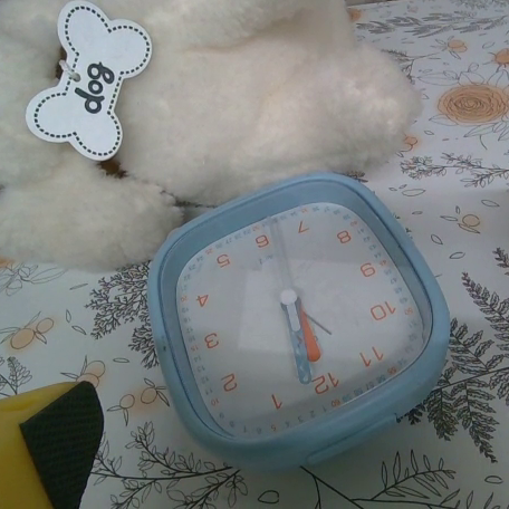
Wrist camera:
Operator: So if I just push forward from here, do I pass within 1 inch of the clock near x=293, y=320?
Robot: Yes.
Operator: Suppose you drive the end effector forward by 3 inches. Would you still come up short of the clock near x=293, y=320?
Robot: No.
